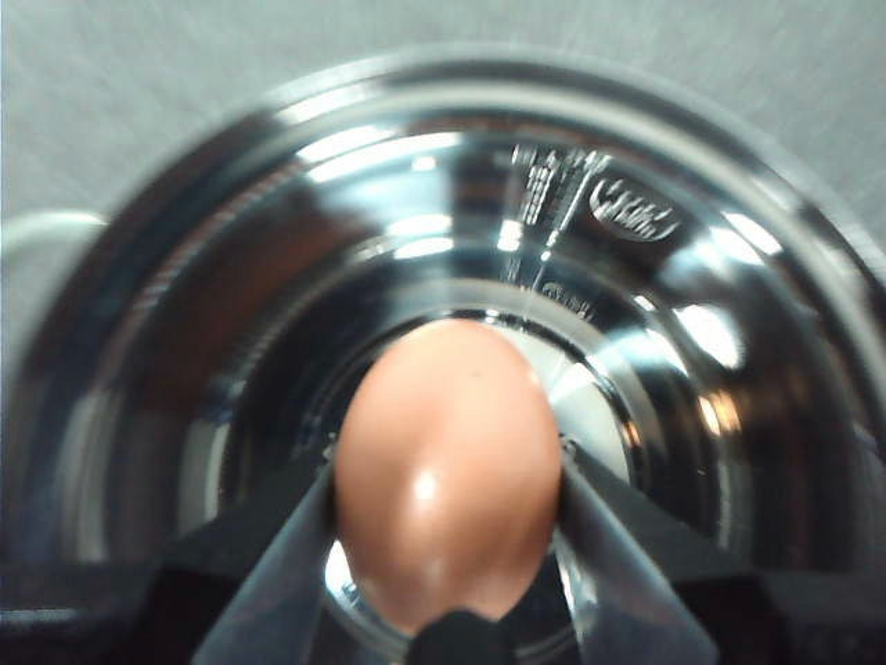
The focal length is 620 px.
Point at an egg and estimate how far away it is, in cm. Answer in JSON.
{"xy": [447, 453], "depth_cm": 9.8}
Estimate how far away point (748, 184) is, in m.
0.166
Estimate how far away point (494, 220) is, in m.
0.227
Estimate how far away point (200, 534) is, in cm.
8.8
